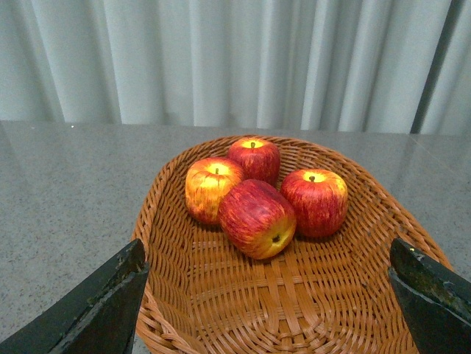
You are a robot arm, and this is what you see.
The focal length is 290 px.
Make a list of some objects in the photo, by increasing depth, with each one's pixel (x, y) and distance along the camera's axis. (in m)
red apple: [259, 221], 0.253 m
brown wicker basket: [333, 294], 0.256 m
red apple: [318, 198], 0.281 m
red apple: [209, 180], 0.297 m
red apple: [259, 158], 0.346 m
white curtain: [377, 66], 0.619 m

